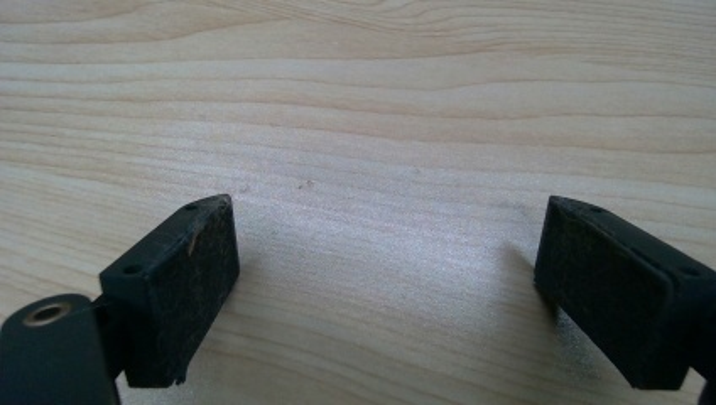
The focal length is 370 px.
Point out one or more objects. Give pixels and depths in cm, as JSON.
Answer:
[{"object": "bare worktop", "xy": [380, 108], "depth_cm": 13.7}]

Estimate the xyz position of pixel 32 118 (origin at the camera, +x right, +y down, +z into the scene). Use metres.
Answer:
(-0.118, -0.030, 0.133)

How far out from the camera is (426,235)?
116 millimetres

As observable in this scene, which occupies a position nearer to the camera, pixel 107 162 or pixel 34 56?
pixel 107 162

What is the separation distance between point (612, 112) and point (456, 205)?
0.076m

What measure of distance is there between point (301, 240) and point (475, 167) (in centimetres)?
6.4

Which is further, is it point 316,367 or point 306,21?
point 306,21

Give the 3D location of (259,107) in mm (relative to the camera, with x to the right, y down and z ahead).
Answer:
(-37, -35, 137)

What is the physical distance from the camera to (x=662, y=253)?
65mm

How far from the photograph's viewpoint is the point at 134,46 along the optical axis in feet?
0.490

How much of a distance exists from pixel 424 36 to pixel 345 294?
0.369 feet

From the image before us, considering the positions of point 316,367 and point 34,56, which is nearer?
point 316,367

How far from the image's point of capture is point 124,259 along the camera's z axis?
6.3 cm

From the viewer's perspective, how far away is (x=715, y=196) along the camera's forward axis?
124 millimetres

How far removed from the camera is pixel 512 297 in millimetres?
108

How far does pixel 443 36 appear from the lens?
0.507 ft

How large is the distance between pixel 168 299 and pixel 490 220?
94mm

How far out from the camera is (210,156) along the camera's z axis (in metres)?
0.127
